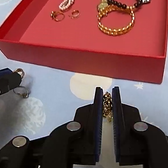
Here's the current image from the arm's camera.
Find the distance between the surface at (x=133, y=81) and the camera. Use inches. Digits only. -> 7.8
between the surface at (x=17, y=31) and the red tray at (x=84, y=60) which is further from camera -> surface at (x=17, y=31)
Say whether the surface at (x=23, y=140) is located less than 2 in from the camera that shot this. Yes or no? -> No.
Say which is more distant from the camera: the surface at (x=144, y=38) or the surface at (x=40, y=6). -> surface at (x=40, y=6)
